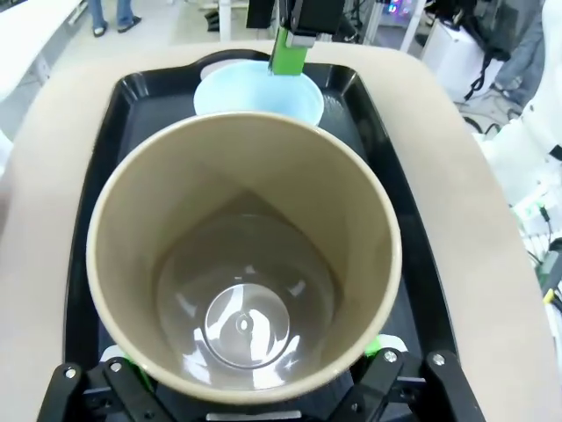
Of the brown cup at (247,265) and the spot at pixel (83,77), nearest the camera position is the brown cup at (247,265).
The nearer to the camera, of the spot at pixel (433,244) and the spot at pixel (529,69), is the spot at pixel (433,244).
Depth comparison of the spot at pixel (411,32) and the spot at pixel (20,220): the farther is the spot at pixel (411,32).
